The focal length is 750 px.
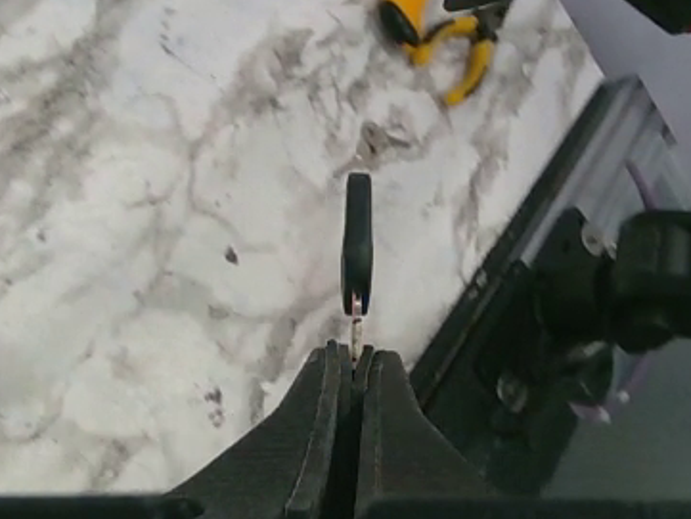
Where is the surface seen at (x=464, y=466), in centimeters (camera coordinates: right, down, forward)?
(1.4, 2.4, 8.7)

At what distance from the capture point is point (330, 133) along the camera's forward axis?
0.494 m

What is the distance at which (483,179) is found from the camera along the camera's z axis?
0.584 m

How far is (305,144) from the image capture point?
0.480 metres

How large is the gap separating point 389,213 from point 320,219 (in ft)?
0.196

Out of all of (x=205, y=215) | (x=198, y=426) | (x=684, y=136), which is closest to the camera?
(x=198, y=426)

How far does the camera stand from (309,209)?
47.2cm

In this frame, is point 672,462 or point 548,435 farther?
point 672,462

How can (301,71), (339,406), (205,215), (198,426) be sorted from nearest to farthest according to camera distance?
(339,406) < (198,426) < (205,215) < (301,71)

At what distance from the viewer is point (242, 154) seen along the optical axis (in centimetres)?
44.9

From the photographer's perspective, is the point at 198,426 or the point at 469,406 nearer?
the point at 198,426

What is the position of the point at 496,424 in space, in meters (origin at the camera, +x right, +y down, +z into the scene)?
(0.109, 0.118, 0.531)

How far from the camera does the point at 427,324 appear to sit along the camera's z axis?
0.517 meters

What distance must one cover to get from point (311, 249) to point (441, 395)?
0.447ft

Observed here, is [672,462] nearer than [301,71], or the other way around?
[301,71]

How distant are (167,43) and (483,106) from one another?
271 mm

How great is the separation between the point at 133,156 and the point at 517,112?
34.8 centimetres

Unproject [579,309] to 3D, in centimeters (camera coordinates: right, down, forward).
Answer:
(17.1, 3.7, 54.1)

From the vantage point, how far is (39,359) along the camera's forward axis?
0.357 metres

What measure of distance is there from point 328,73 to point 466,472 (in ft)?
1.458

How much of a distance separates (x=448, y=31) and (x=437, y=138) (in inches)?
3.33

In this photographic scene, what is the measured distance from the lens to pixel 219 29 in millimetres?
456

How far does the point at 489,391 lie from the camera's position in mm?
530
